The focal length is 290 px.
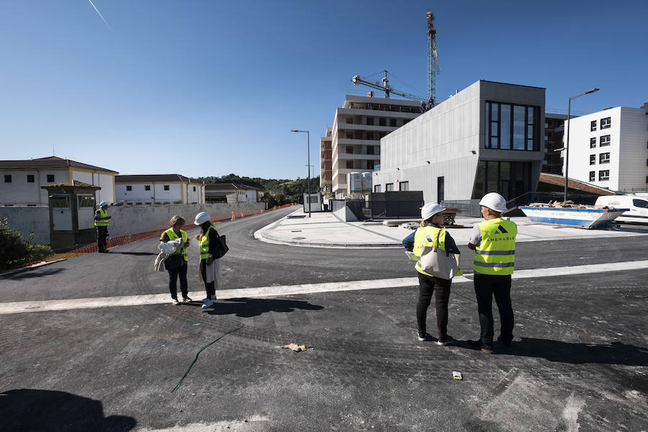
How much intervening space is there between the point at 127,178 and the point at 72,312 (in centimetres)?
6166

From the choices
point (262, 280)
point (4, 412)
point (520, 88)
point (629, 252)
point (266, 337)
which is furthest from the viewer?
point (520, 88)

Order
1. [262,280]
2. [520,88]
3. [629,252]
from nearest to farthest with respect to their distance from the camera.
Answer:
[262,280] < [629,252] < [520,88]

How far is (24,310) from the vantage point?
537 cm

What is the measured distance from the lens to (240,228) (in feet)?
70.1

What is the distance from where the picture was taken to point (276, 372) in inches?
129

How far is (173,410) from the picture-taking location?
270cm

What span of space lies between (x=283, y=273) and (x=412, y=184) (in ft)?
99.0

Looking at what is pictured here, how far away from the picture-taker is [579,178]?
47281mm

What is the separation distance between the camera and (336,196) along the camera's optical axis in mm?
73812

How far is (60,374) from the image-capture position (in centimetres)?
332

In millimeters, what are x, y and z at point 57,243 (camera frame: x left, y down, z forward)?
(15246, 1584, 16719)

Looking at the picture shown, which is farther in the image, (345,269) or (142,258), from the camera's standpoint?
(142,258)

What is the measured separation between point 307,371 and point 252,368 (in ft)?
2.14

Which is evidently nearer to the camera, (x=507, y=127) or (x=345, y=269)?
(x=345, y=269)

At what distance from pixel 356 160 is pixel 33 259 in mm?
59830

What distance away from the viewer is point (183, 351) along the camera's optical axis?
12.5ft

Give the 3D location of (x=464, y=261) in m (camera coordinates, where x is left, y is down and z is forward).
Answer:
(-4.30, 1.38, 8.98)

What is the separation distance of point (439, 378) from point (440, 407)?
479 millimetres

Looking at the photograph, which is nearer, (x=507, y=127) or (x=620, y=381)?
(x=620, y=381)

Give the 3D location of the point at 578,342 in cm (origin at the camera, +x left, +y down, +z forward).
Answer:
(-332, 165, 382)

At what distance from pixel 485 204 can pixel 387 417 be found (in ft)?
8.51

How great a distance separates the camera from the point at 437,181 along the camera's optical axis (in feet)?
99.6
